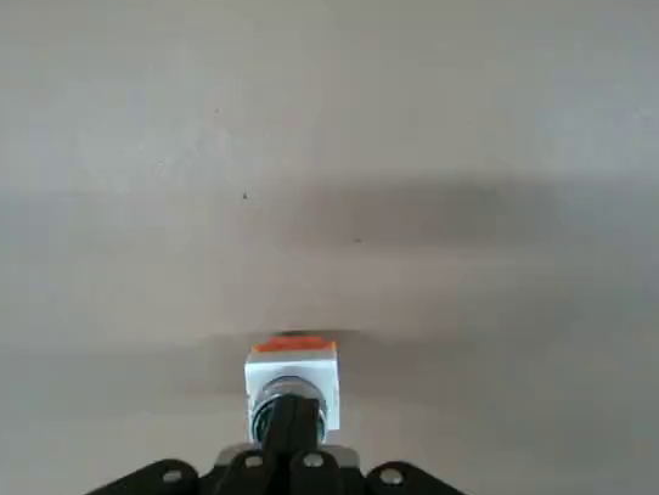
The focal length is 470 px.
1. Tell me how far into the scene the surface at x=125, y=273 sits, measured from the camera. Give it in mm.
219 millimetres
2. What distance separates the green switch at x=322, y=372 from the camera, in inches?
7.0 inches
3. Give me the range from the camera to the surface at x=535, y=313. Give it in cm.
22.5 centimetres
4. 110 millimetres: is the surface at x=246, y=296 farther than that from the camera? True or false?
True
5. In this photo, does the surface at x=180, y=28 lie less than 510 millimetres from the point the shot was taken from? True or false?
True
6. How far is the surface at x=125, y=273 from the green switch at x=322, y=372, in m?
0.108 metres
